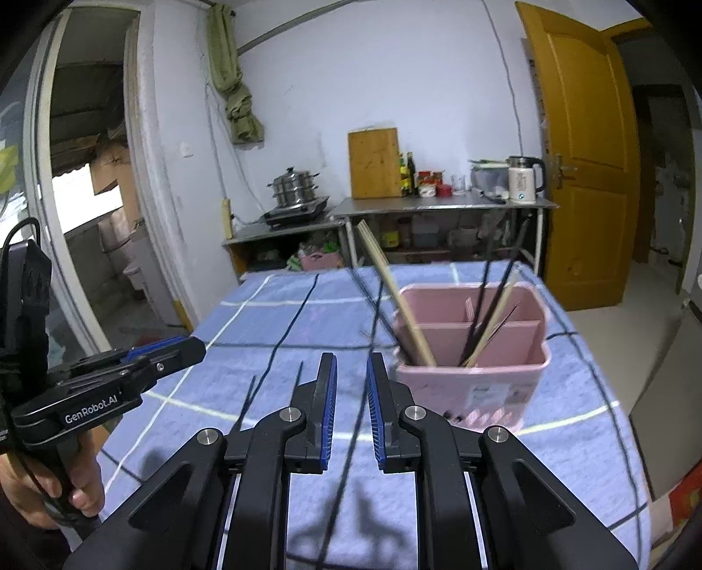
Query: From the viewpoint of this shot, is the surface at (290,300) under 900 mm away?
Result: yes
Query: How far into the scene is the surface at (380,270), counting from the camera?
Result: 220 mm
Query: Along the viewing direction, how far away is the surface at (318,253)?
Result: 1379 mm
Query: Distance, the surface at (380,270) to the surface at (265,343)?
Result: 321 mm
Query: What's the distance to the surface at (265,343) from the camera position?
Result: 466 mm
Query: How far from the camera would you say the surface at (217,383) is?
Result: 385 mm
